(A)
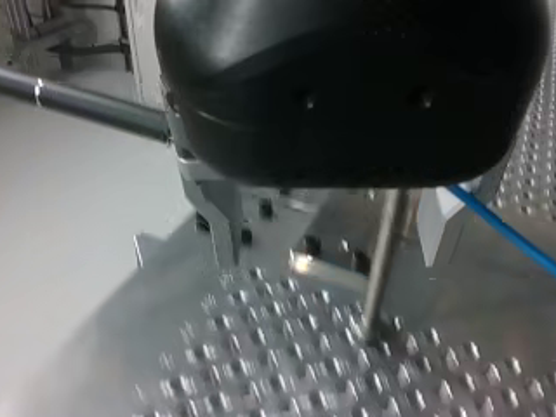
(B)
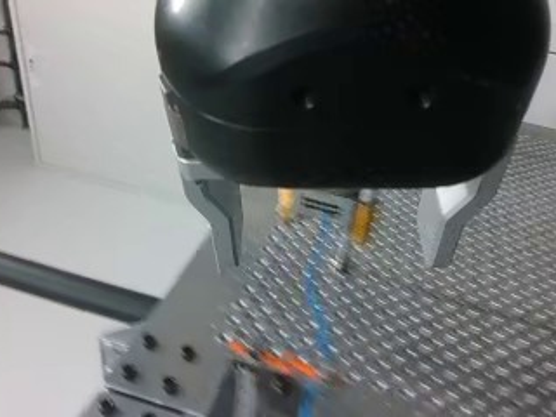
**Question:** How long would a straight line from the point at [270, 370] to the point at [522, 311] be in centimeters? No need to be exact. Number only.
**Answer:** 25

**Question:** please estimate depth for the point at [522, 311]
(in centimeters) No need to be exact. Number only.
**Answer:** 47

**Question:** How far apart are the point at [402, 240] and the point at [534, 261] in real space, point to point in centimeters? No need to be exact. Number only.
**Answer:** 14

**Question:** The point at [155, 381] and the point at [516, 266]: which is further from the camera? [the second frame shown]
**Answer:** point at [516, 266]

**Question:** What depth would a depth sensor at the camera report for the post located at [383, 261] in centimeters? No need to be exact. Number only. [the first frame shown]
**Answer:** 24

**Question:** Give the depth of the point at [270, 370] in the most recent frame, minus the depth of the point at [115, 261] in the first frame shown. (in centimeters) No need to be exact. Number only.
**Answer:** -93

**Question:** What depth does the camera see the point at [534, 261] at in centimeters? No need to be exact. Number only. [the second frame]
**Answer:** 54

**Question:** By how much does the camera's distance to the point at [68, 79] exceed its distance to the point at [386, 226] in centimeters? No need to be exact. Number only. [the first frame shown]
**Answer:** 182

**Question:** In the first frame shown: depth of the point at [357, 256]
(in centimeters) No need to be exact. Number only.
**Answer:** 31

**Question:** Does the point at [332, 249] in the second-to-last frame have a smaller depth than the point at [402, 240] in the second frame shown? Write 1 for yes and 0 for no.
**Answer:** 1

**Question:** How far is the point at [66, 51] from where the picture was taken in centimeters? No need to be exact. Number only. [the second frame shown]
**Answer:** 159

